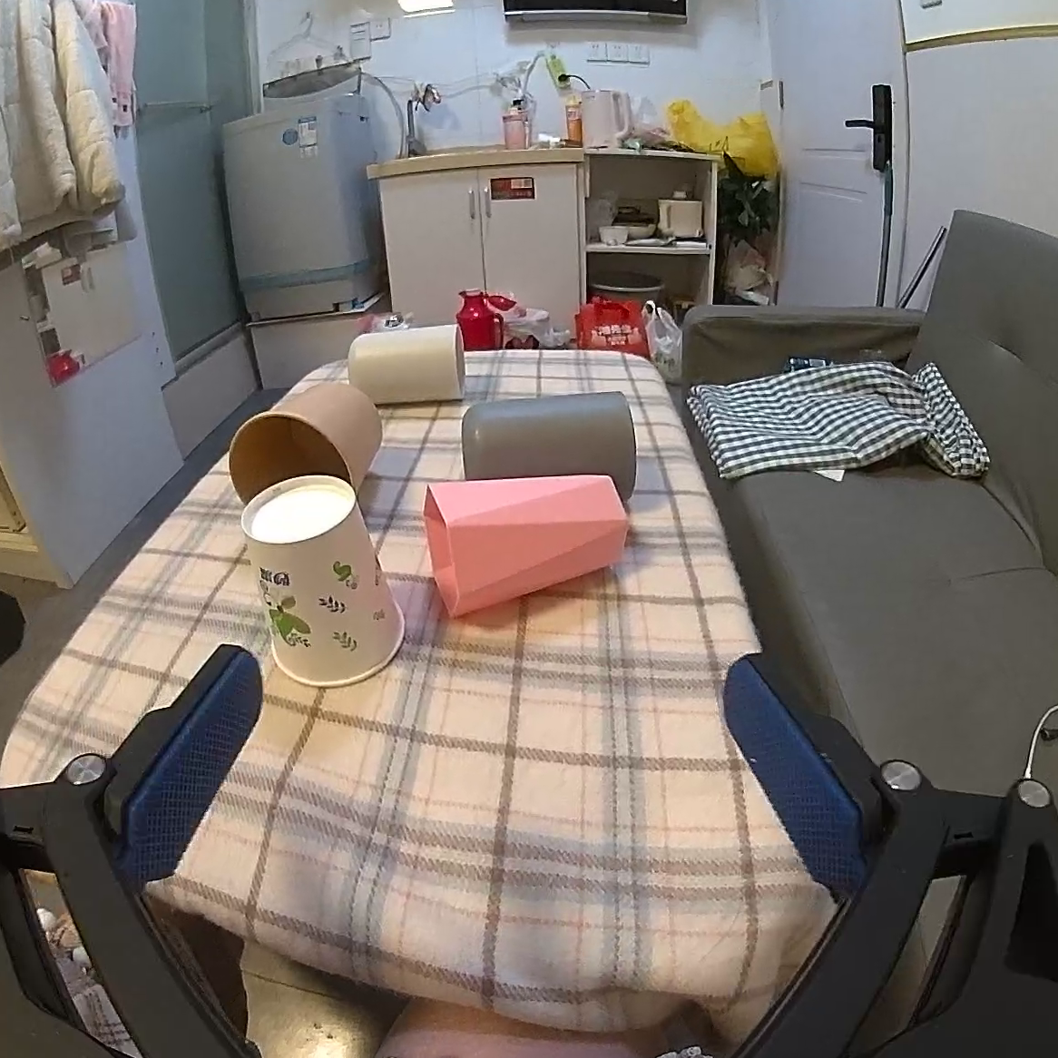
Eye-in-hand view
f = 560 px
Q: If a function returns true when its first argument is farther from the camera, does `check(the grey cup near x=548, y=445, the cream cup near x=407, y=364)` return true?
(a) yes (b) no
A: (b)
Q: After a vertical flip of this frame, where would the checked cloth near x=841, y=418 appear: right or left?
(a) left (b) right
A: (b)
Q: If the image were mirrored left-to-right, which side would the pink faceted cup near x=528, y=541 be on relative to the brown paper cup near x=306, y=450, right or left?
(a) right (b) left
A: (b)
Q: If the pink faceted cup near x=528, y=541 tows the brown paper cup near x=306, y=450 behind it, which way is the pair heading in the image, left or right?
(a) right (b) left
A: (a)
